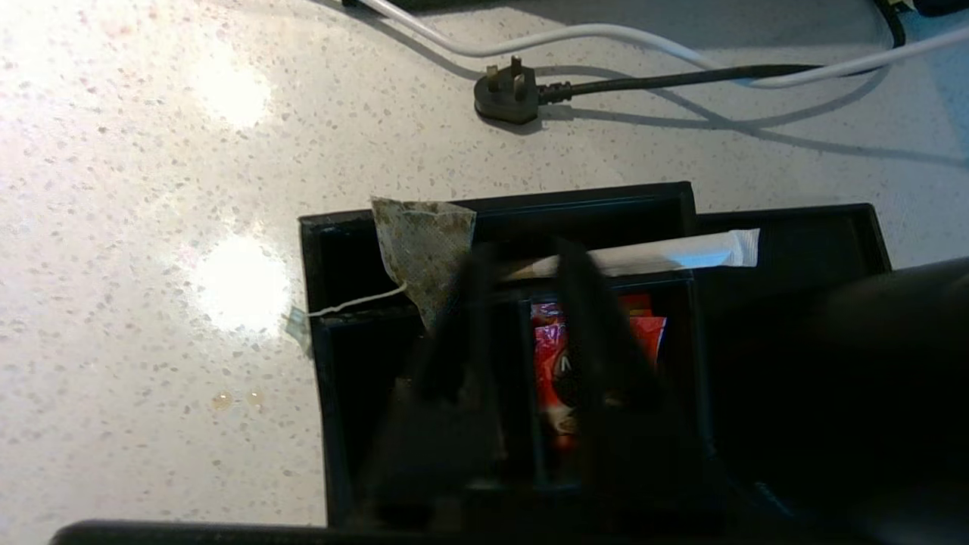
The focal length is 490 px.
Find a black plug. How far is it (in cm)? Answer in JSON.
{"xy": [506, 89], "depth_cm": 28.6}
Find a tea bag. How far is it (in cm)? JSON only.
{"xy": [425, 229], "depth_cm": 16.3}
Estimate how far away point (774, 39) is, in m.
0.34
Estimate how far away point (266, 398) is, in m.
0.24
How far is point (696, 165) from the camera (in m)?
0.32
